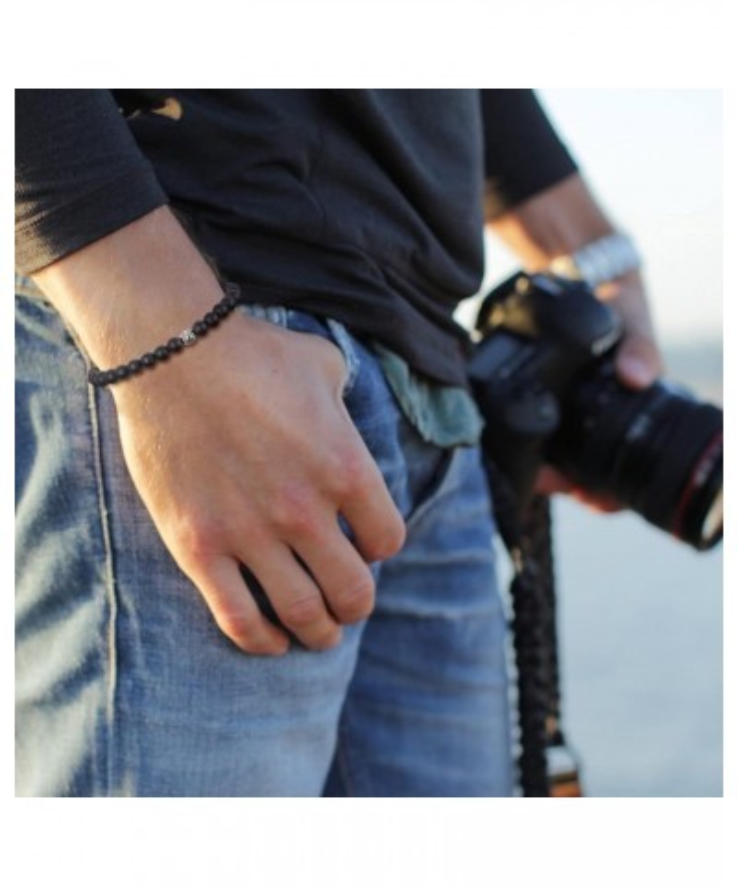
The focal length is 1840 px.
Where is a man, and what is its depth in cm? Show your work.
Position in the image: (272, 434)
Opposite edges: (233, 794), (305, 91)
Apparent size = sqrt((305 - 233)^2 + (794 - 91)^2) = 707 px
True size: about 30.7 cm
Depth = focal length * true size / apparent size = 1840 * 30.7 / 707 = 79.9 cm
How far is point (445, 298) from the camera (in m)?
0.912
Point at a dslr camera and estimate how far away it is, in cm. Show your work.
Position in the image: (591, 410)
Opposite edges: (480, 311), (720, 528)
Apparent size = sqrt((720 - 480)^2 + (528 - 311)^2) = 324 px
True size: about 19.2 cm
Depth = focal length * true size / apparent size = 1840 * 19.2 / 324 = 109.0 cm
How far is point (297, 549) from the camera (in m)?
0.785
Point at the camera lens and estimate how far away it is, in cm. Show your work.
Position in the image: (646, 453)
Opposite edges: (571, 394), (722, 512)
Apparent size = sqrt((722 - 571)^2 + (512 - 394)^2) = 192 px
True size: about 11.4 cm
Depth = focal length * true size / apparent size = 1840 * 11.4 / 192 = 109.2 cm
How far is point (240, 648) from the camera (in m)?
0.797
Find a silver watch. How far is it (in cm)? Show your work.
Position in the image: (598, 261)
Opposite edges: (550, 270), (637, 251)
Apparent size = sqrt((637 - 550)^2 + (270 - 251)^2) = 89 px
True size: about 5.6 cm
Depth = focal length * true size / apparent size = 1840 * 5.6 / 89 = 115.8 cm
